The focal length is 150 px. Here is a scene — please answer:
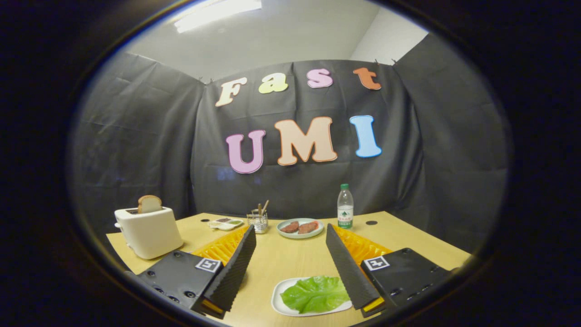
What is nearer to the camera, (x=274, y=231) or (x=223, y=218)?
(x=274, y=231)

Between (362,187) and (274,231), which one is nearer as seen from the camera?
(274,231)

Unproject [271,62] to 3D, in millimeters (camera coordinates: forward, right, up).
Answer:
(1093, -233, 1206)

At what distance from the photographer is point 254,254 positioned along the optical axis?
1.337 feet

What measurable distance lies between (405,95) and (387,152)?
59.7 cm

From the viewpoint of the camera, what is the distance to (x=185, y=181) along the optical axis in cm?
93.1

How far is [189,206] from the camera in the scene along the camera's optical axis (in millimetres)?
918

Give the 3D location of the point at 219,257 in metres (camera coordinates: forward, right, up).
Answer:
(0.078, -0.054, -0.073)

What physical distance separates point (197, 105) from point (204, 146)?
52.8cm

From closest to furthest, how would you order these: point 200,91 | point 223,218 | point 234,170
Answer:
point 223,218 < point 234,170 < point 200,91

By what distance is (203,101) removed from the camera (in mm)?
1088

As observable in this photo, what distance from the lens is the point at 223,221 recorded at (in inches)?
27.14

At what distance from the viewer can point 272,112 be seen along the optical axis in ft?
3.196

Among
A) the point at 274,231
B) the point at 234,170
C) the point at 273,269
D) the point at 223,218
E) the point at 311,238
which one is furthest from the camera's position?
the point at 234,170

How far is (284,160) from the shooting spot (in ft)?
3.014

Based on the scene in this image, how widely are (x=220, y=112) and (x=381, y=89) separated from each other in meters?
1.327

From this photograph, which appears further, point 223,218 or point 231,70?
point 231,70

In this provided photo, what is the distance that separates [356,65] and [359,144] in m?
0.893

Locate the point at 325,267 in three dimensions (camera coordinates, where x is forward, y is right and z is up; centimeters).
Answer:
(30.9, 8.3, -30.2)

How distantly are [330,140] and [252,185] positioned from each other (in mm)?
590

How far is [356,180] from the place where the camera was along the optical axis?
0.840 m

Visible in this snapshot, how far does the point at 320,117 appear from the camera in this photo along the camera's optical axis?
91.1 cm

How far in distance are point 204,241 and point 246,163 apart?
63.7 centimetres
